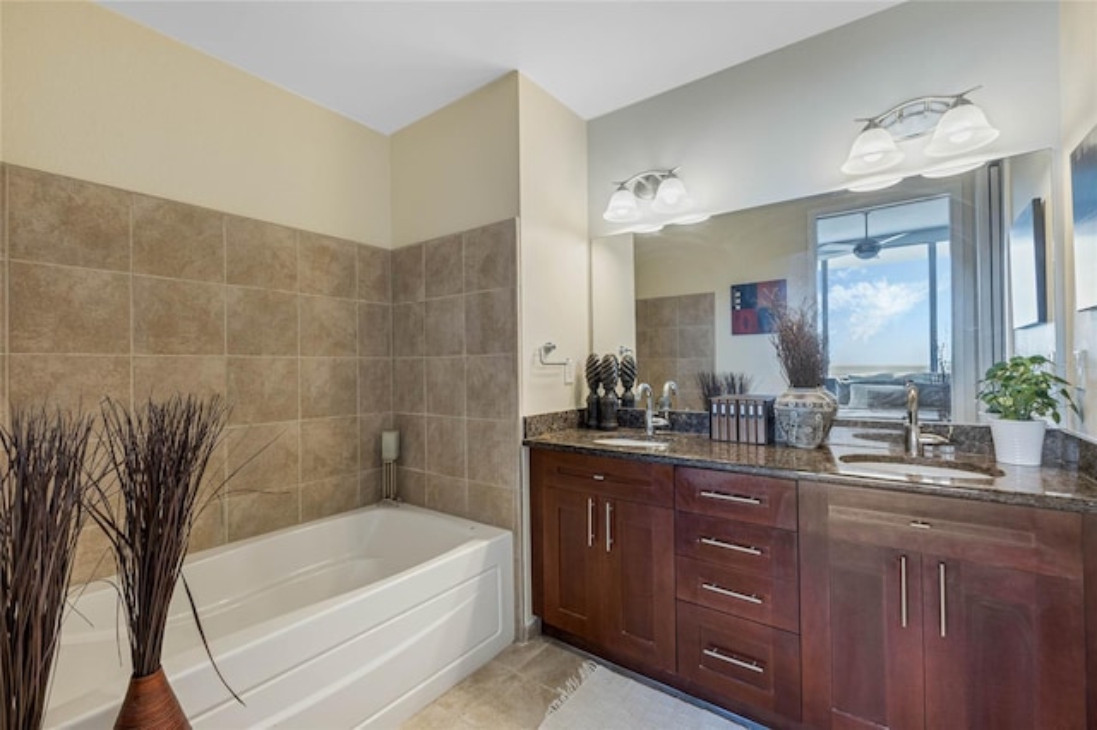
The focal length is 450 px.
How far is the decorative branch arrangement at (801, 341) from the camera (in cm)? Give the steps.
Opposite edges: (788, 306), (809, 389)
Physical span ~ 36.6 cm
Apparent span = sqrt((809 - 788)**2 + (389 - 306)**2) = 86 px
Distance = focal length * physical span / apparent span = 450 * 36.6 / 86 = 191.5 cm
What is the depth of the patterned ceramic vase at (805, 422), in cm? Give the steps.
Opposite edges: (773, 410), (837, 410)
Physical span ~ 25.3 cm
Apparent span = 837 - 773 = 64 px
Distance = focal length * physical span / apparent span = 450 * 25.3 / 64 = 177.9 cm
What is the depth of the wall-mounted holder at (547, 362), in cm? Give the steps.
Opposite edges: (538, 348), (575, 381)
Physical span ~ 25.6 cm
Apparent span = sqrt((575 - 538)**2 + (381 - 348)**2) = 50 px
Distance = focal length * physical span / apparent span = 450 * 25.6 / 50 = 230.4 cm
